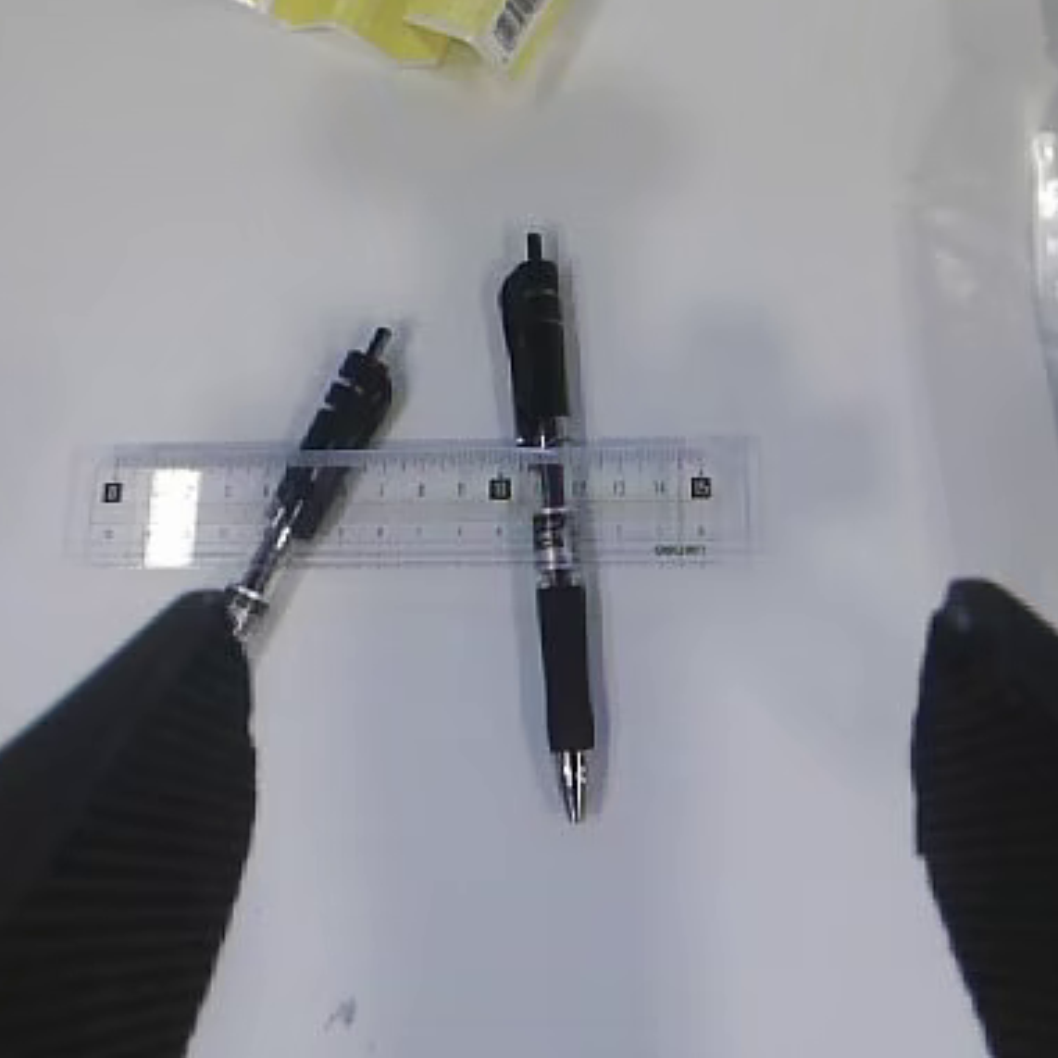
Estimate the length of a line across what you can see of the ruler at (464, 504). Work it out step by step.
Actual size ≈ 17.8 cm
Edge pixels: (79, 509), (753, 501)
Size in the image = √((753 - 79)² + (509 - 501)²) = 674 px
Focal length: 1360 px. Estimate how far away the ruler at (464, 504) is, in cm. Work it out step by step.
Depth = focal length · actual size / size in the image = 1360 · 17.8 / 674 = 35.9 cm
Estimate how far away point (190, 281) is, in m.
0.38
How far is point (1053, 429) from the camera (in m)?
0.34
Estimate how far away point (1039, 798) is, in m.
0.09
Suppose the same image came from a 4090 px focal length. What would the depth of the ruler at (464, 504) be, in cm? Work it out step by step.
Depth = focal length · actual size / size in the image = 4090 · 17.8 / 674 = 108.0 cm
